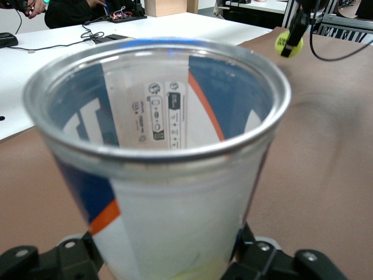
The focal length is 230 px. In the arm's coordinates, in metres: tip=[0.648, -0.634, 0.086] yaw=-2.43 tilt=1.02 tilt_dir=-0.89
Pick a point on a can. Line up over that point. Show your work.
Can: pixel (169, 175)
Going straight down, the gripper lands at: (174, 278)
Error right in the image ~ 0.000 m
Error up in the image ~ -0.044 m, ignoring height (the point only appears above the landing spot because of the viewpoint)
Image right, in the arm's axes = (cos(yaw), sin(yaw)) = (cos(-2.43), sin(-2.43)) = (-0.757, -0.653)
Image up, in the arm's axes = (-sin(yaw), cos(yaw)) = (0.653, -0.757)
Move = error right * image right + error up * image up = 0.000 * (-0.757, -0.653) + (-0.044) * (0.653, -0.757) = (-0.029, 0.033) m
New position = tip + move = (0.648, -0.634) + (-0.029, 0.033) = (0.619, -0.601) m
Length of the move = sqrt((-0.029)**2 + 0.033**2) = 0.044 m
Lined up already (within 0.02 m)? 0.044 >= 0.02, so no
